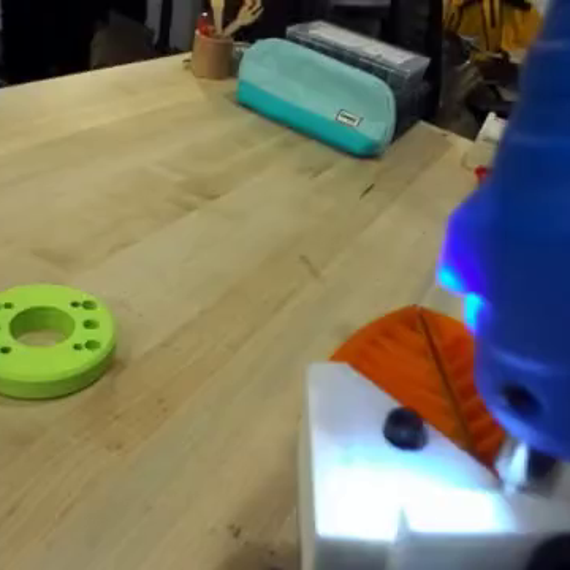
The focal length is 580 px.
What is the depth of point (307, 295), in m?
0.460
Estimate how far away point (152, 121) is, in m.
0.657
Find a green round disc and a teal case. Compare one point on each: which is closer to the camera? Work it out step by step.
Green round disc: at (27, 371), depth ~ 31.8 cm
Teal case: at (303, 87), depth ~ 70.4 cm
Depths: 31.8 < 70.4
Closer to the camera: green round disc
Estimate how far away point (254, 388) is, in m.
0.371
